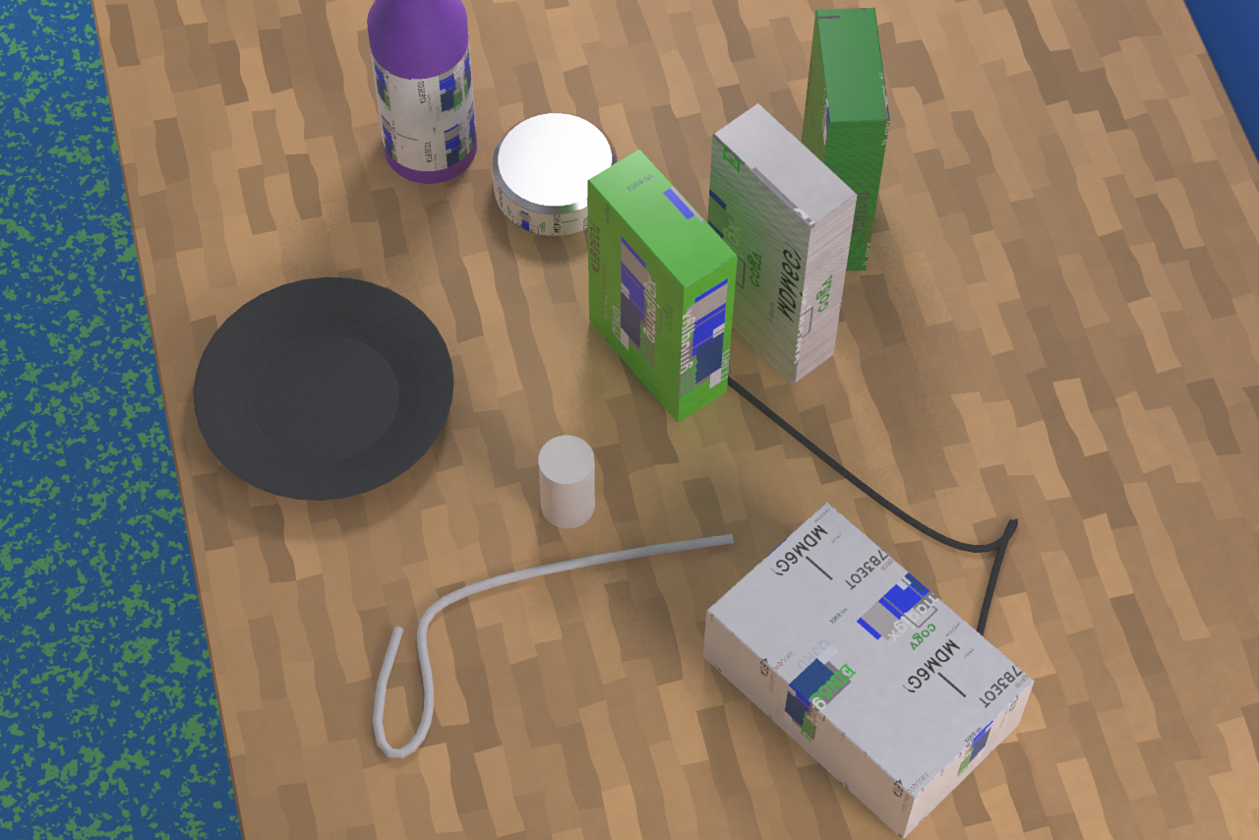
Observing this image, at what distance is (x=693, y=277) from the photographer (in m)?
1.480

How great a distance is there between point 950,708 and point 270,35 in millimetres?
710

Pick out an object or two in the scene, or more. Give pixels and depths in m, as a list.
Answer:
- cylinder (567, 481): 1.528 m
- plate (324, 389): 1.624 m

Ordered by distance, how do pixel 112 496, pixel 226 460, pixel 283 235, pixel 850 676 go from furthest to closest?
pixel 112 496
pixel 283 235
pixel 226 460
pixel 850 676

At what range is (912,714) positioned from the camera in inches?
56.80

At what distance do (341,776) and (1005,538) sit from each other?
44.2 centimetres

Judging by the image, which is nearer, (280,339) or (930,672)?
(930,672)

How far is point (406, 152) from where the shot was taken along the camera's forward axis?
168.5cm

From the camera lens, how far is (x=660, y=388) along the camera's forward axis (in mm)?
1608

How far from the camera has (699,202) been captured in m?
1.705

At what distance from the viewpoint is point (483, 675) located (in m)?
1.527

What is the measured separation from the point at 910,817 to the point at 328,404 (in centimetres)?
46.8

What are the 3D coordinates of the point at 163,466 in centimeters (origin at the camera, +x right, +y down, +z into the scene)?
(-43.9, 4.4, 233.3)

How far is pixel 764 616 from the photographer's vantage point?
4.835 ft

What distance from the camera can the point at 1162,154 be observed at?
172.8cm

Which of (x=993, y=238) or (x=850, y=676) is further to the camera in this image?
(x=993, y=238)

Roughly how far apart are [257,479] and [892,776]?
1.472 feet

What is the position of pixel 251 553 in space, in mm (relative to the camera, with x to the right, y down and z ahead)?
(-240, 84, 1568)
